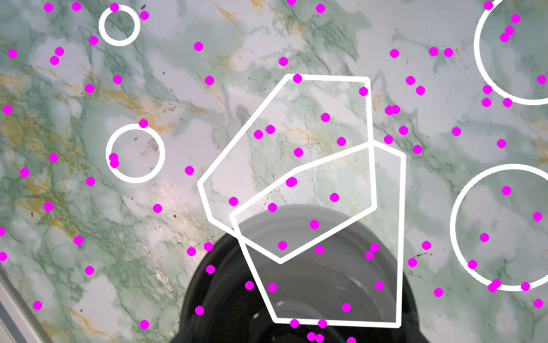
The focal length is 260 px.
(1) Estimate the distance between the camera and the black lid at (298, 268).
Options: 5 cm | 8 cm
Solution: 8 cm
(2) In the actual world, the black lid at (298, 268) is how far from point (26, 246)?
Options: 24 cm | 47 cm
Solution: 24 cm
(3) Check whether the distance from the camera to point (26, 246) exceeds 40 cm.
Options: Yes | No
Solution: No
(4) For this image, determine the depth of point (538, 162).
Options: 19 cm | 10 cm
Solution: 19 cm
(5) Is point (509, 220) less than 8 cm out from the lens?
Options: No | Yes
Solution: No
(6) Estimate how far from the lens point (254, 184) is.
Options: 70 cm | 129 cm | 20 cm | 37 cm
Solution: 20 cm
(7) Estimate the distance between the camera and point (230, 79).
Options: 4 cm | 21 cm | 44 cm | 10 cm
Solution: 21 cm
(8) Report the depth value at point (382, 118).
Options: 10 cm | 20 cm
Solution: 20 cm
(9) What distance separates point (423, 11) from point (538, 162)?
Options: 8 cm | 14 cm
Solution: 14 cm
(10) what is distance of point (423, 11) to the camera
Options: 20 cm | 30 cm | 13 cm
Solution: 20 cm
